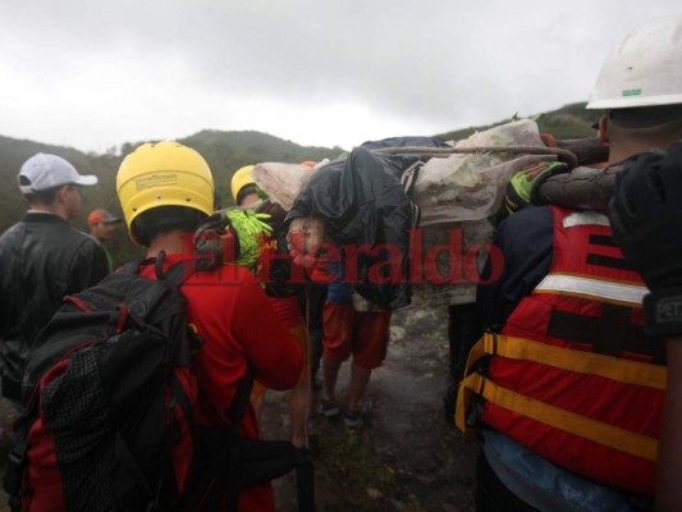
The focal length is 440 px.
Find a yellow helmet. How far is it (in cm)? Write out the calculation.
Pixel: (164, 179)
Edge pixels: (117, 182), (213, 177)
Apparent size = √((213 − 117)² + (182 − 177)²) = 96 px
Physical size ≈ 23.6 cm
Distance = focal length × physical size ÷ apparent size = 440 × 23.6 ÷ 96 = 108.2 cm
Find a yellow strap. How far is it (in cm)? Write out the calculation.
Pixel: (566, 420)
Edge pixels: (466, 382), (655, 453)
Apparent size = √((655 − 466)² + (453 − 382)²) = 202 px
Physical size ≈ 37.6 cm
Distance = focal length × physical size ÷ apparent size = 440 × 37.6 ÷ 202 = 81.9 cm
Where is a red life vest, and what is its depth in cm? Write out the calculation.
Pixel: (577, 362)
Edge pixels: (570, 211), (582, 475)
Apparent size = √((582 − 570)² + (475 − 211)²) = 264 px
Physical size ≈ 48.5 cm
Distance = focal length × physical size ÷ apparent size = 440 × 48.5 ÷ 264 = 80.8 cm
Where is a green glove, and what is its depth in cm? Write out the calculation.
Pixel: (530, 183)
Edge pixels: (504, 205), (562, 161)
Apparent size = √((562 − 504)² + (205 − 161)²) = 73 px
Physical size ≈ 15.9 cm
Distance = focal length × physical size ÷ apparent size = 440 × 15.9 ÷ 73 = 95.8 cm
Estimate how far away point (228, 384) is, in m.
1.02
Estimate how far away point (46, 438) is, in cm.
80.8
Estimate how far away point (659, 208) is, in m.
0.61
